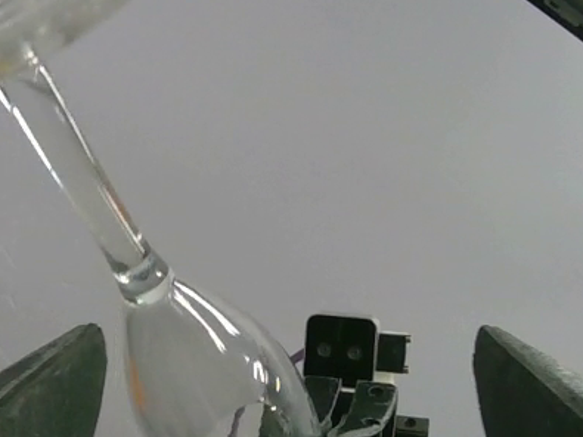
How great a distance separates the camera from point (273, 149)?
0.730 metres

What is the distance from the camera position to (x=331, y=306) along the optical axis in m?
0.701

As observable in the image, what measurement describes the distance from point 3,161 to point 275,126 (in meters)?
0.314

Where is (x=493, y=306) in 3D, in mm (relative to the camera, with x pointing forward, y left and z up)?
(696, -223, -98)

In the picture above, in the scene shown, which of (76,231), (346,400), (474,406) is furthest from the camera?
(76,231)

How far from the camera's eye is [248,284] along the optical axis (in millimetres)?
708

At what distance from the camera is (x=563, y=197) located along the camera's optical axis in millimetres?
712

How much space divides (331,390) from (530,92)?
0.532 meters

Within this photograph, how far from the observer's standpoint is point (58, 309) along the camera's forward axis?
0.713 metres

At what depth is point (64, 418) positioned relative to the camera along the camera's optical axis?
119 mm

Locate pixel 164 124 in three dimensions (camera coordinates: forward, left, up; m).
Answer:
(0.738, 0.144, 0.105)

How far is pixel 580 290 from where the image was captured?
2.284 feet

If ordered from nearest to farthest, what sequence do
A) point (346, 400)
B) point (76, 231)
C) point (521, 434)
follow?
point (521, 434)
point (346, 400)
point (76, 231)

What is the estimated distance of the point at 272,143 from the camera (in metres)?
0.731

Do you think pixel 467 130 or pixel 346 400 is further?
pixel 467 130

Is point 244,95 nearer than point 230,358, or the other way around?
point 230,358

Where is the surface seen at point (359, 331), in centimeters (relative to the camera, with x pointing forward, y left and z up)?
(36.9, -4.0, -6.6)

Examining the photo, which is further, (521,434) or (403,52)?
(403,52)

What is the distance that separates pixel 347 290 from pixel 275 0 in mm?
343

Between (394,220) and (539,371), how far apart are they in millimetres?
607

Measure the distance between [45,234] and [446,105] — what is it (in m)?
0.477

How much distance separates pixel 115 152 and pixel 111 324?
194mm

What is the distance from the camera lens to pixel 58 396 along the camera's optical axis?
117 millimetres
